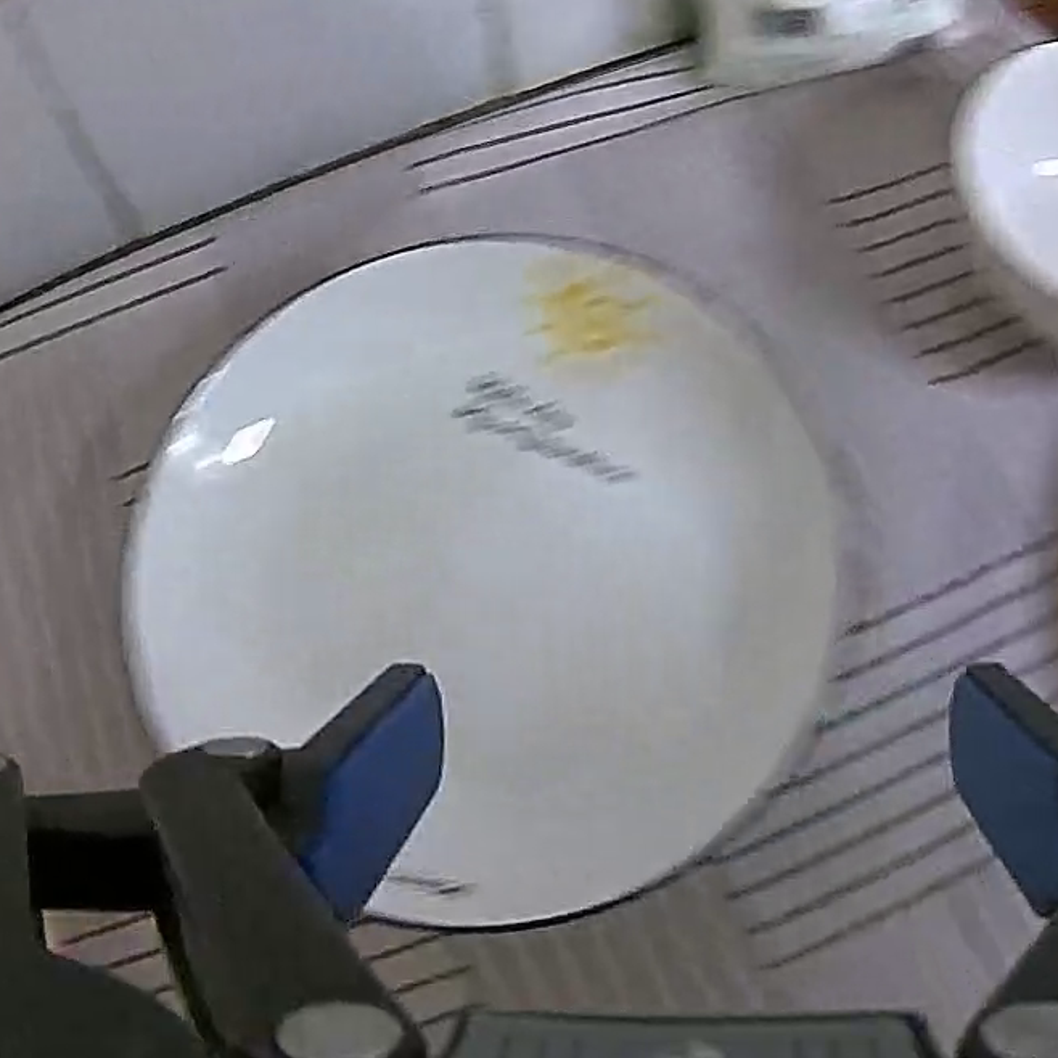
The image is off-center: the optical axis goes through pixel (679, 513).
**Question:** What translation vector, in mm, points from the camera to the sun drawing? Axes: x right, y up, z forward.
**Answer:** (-25, 28, 370)

